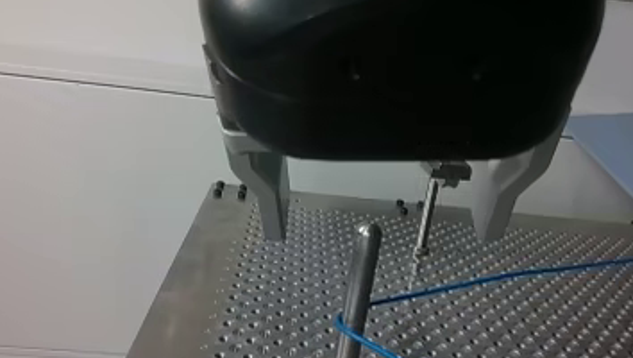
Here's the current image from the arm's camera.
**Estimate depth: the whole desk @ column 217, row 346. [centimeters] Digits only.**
39.5

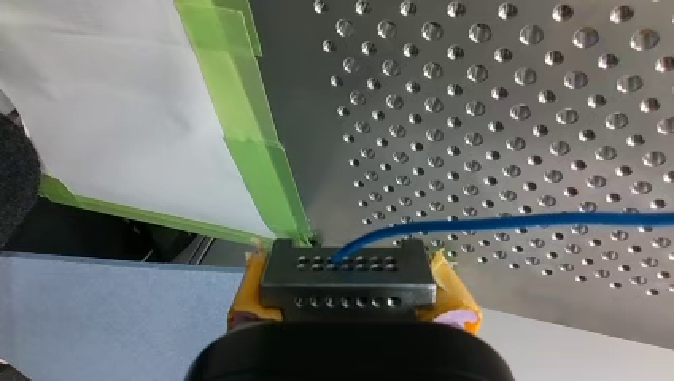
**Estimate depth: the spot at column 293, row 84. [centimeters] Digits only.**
26.2

